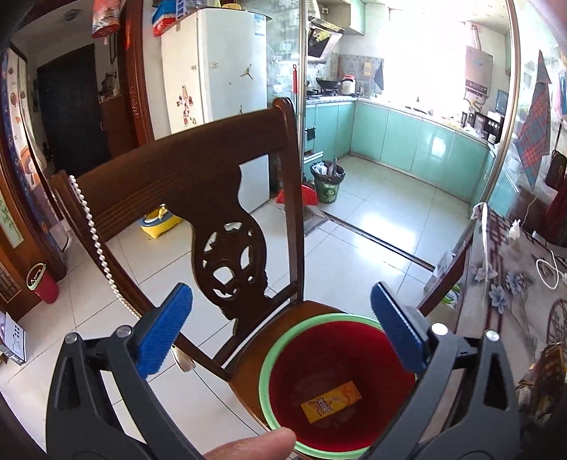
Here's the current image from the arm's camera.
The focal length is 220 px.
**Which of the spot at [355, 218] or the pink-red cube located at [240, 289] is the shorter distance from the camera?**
I don't see the pink-red cube anywhere in the frame.

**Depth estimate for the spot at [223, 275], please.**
about 0.414 m

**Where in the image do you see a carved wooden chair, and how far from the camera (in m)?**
[198, 184], 0.292 m

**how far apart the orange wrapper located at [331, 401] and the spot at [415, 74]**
about 3.157 m

